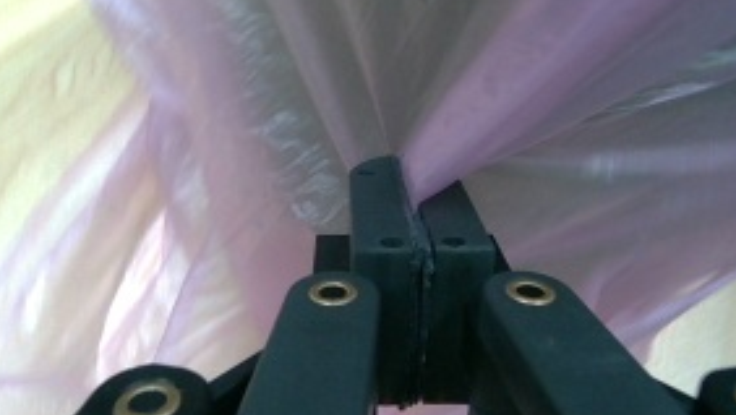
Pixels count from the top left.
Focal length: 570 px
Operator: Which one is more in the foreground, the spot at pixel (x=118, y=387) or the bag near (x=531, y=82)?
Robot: spot at pixel (x=118, y=387)
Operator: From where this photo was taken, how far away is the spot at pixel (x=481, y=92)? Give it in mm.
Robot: 117
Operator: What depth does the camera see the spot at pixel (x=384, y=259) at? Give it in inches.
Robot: 3.3
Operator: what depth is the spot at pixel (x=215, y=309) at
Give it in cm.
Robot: 17.2
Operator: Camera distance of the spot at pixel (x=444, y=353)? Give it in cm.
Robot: 8.8
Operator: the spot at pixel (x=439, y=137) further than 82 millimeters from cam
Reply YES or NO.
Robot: YES
